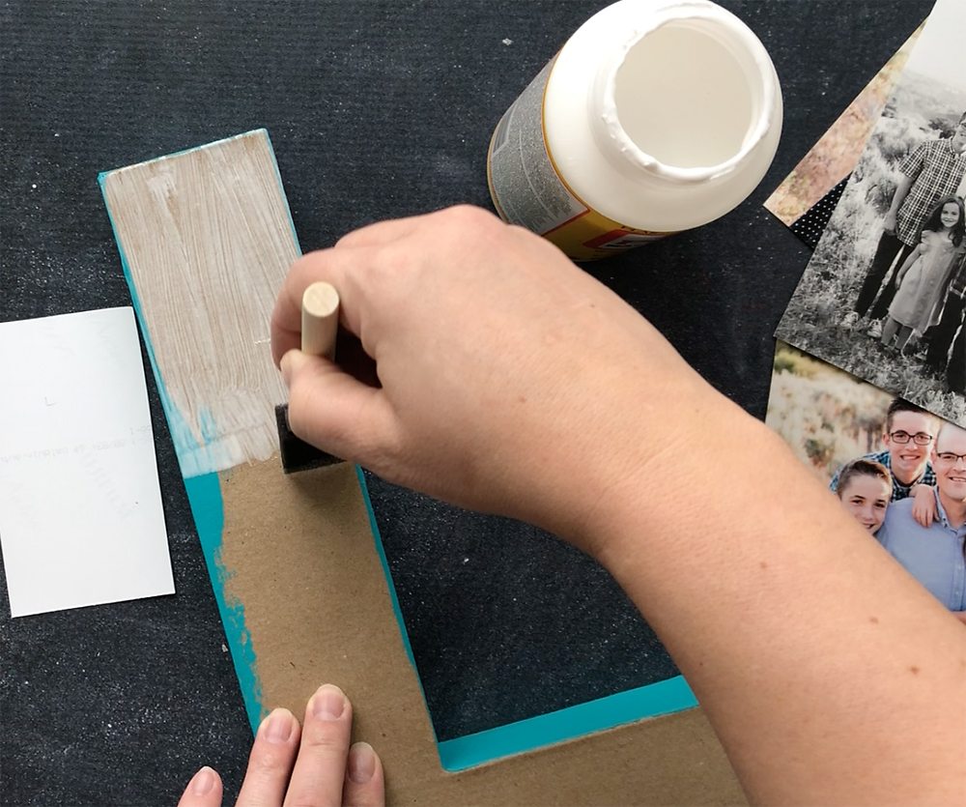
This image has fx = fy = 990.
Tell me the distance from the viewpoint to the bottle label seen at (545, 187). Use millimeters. about 376 millimeters
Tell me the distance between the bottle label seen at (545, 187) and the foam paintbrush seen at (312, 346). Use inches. about 4.7 inches
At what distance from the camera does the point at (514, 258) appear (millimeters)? about 298 millimeters
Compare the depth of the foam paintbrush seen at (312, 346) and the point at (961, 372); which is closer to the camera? the foam paintbrush seen at (312, 346)
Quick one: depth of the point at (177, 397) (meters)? about 0.406 meters
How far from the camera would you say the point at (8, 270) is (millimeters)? about 436 millimeters
